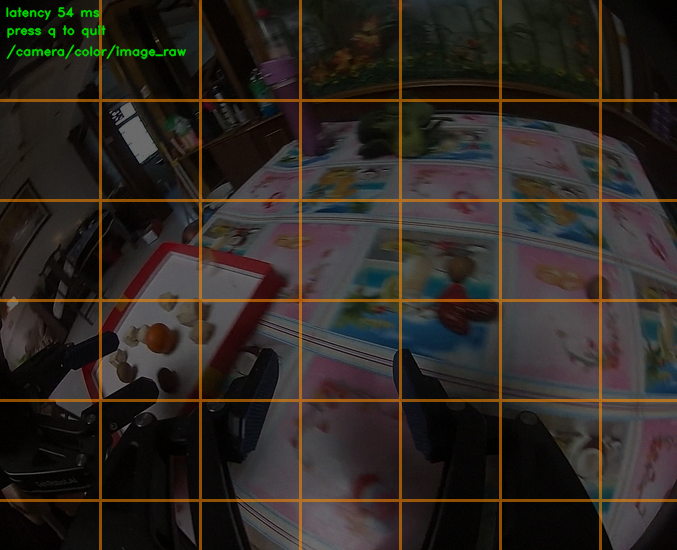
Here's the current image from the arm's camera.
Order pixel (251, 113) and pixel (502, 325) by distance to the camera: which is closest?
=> pixel (502, 325)
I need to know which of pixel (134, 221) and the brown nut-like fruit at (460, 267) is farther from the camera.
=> pixel (134, 221)
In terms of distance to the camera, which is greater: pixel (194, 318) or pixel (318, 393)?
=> pixel (194, 318)
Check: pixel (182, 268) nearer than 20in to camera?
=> yes
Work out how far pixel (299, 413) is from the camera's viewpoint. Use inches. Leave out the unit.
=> 6.6
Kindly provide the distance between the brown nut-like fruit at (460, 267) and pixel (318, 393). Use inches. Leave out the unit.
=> 5.5
